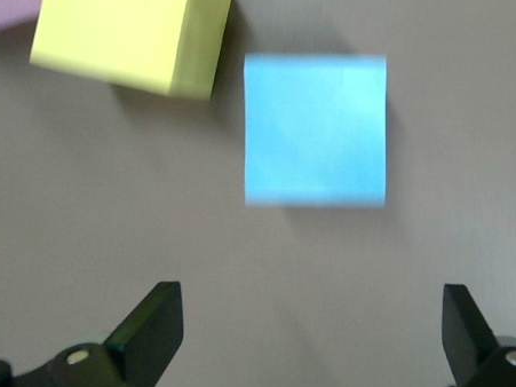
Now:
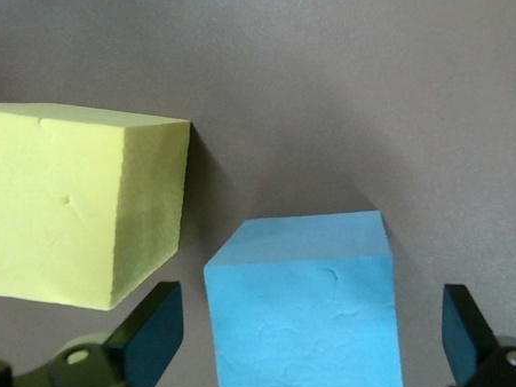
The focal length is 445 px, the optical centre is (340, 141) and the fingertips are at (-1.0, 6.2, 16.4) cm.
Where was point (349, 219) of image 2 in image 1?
[360, 59]
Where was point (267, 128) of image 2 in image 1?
[293, 2]
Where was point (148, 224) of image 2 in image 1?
[198, 48]
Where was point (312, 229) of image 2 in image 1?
[331, 60]
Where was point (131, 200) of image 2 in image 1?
[192, 15]
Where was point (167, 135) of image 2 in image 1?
out of view
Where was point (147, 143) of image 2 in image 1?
out of view
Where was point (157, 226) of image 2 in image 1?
[203, 56]
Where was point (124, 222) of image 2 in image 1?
[186, 27]
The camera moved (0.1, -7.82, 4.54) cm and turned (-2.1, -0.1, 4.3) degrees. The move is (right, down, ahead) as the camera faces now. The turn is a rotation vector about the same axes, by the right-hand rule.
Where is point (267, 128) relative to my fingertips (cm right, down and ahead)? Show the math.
Same point in image 1: (293, 2)
Lens distortion: small
With the camera's turn undone = (293, 2) rotated by (2.1, 0.1, -4.3) degrees = (282, -12)
Disparity in y = -12 - 128 = -140 px
Pixels from centre = -12 - 141 = -153 px
Depth = (focal length * move down - pixels from centre * move ahead) / disparity = (445 * (-7.82) - (-153) * 4.54) / (-140) = (-3479.9 - (-694.62)) / (-140) = -2785.28 / (-140) = 19.9 cm
Right of the camera = (x - centre x) * depth / focal length = (267 - 340) * 19.9 / 445 = -3.3 cm
Down from the camera = (y - centre y) * depth / focal length = (128 - 141) * 19.9 / 445 = -0.6 cm
From the fingertips = (right, down, depth) - fingertips = (-3.3, -0.6, 19.9) - (-1.0, 6.2, 16.4) = (-2.3, -6.8, 3.5) cm
Would the fingertips close on that exact spot? no
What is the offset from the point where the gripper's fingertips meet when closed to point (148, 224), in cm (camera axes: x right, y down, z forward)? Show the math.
Same point in image 1: (198, 48)
Lens distortion: small
With the camera's turn undone = (198, 48) rotated by (2.1, 0.1, -4.3) degrees = (190, 42)
Disparity in y = 42 - 224 = -182 px
Pixels from centre = 42 - 141 = -99 px
Depth = (focal length * move down - pixels from centre * move ahead) / disparity = (445 * (-7.82) - (-99) * 4.54) / (-182) = (-3479.9 - (-449.46)) / (-182) = -3030.44 / (-182) = 16.7 cm
Right of the camera = (x - centre x) * depth / focal length = (148 - 340) * 16.7 / 445 = -7.2 cm
Down from the camera = (y - centre y) * depth / focal length = (224 - 141) * 16.7 / 445 = 3.1 cm
From the fingertips = (right, down, depth) - fingertips = (-7.2, 3.1, 16.7) - (-1.0, 6.2, 16.4) = (-6.2, -3.1, 0.3) cm
Would the fingertips close on that exact spot? no
